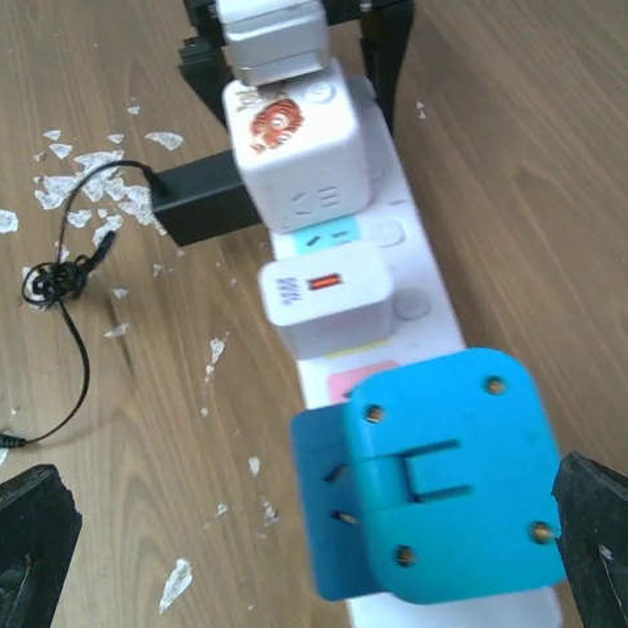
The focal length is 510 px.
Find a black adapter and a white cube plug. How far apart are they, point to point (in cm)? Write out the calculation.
Black adapter: at (207, 209), depth ≈ 25.7 cm
White cube plug: at (298, 144), depth ≈ 22.6 cm
Gap in the image plane ≈ 5.2 cm
Depth gap = 25.7 − 22.6 = 3.1 cm
Straight-line distance = √(gap in the image plane² + depth gap²) = √(5.2² + 3.1²) = 6.1 cm
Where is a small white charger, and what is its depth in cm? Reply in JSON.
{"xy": [326, 302], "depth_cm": 20.3}
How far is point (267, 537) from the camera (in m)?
0.241
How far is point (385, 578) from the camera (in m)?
0.139
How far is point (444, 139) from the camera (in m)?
0.337
